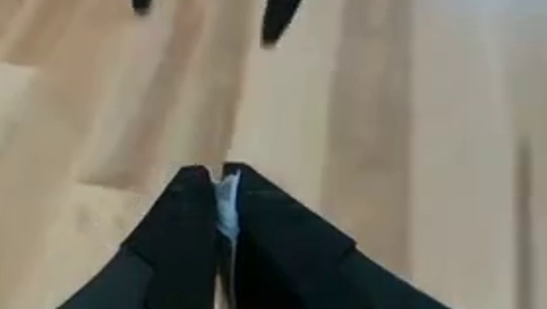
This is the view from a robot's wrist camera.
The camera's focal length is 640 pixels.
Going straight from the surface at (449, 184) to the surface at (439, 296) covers 64 millimetres.
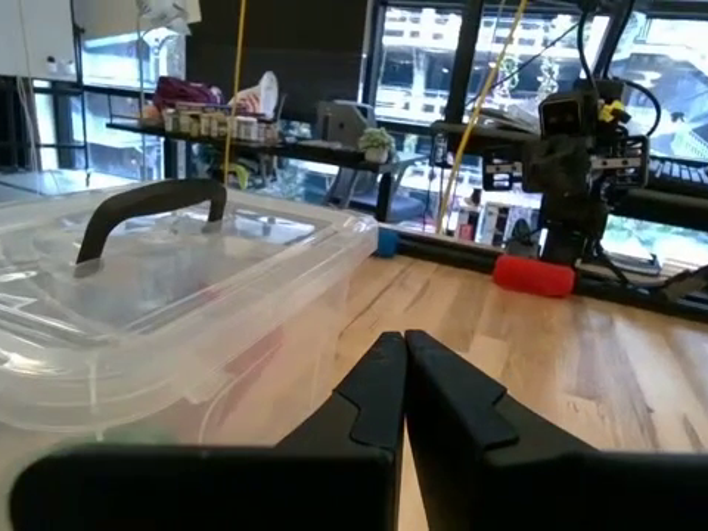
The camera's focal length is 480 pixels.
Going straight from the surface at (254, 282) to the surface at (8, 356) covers 100 millimetres.
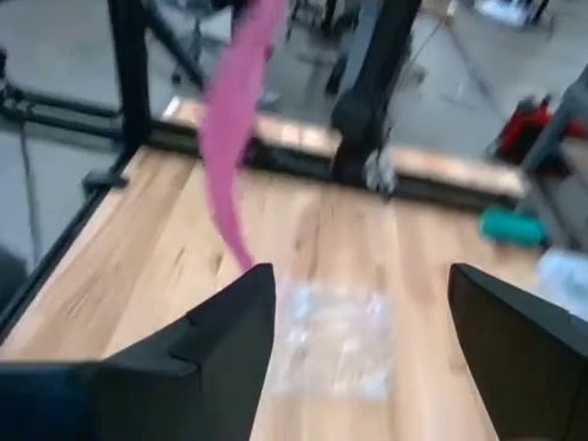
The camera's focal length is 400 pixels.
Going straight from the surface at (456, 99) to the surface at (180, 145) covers 2934 millimetres.
